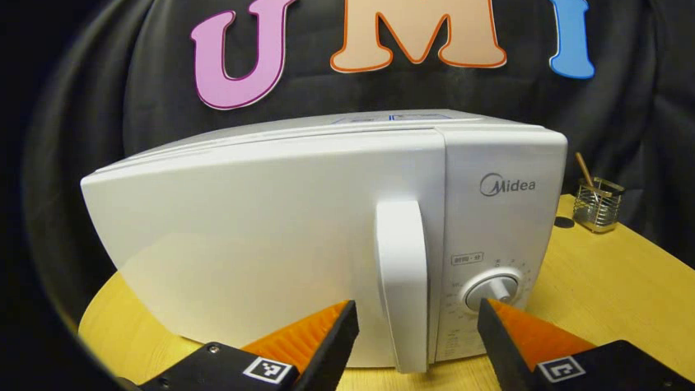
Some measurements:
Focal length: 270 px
How far away from the viewer does the microwave at (x=258, y=244) sit? (in cm) Digits only.
14.1

What's the depth of point (x=559, y=121) in this frame? (in cm) Digits only.
41.3

Report the point-to-point distance between the microwave at (x=258, y=244) and point (x=510, y=160). (in cm) Digits only.
13.9

need distance point (x=374, y=199) to point (x=304, y=269)
(in cm) Digits only.
6.4

